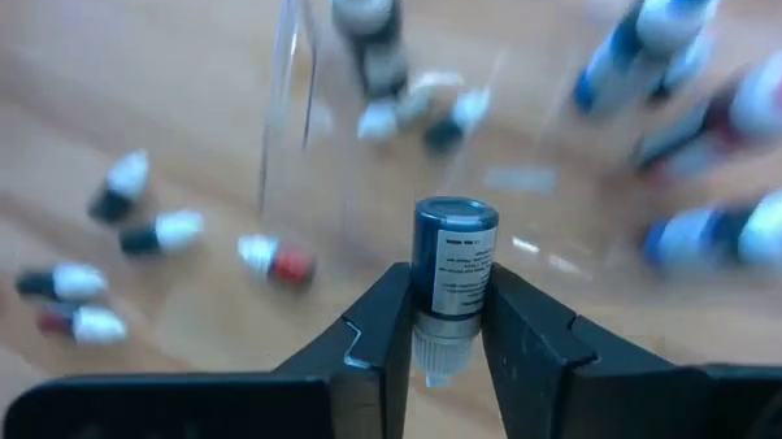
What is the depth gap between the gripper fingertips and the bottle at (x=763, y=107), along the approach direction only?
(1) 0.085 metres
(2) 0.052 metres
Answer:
(1) 0.085 metres
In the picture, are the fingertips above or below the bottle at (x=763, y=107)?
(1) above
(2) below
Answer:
(2) below
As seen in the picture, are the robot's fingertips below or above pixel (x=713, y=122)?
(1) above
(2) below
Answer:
(2) below
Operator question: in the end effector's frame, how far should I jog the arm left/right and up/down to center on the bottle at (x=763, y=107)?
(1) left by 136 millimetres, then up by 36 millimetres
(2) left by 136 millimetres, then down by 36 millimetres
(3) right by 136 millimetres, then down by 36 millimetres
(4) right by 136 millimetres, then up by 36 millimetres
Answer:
(4) right by 136 millimetres, then up by 36 millimetres
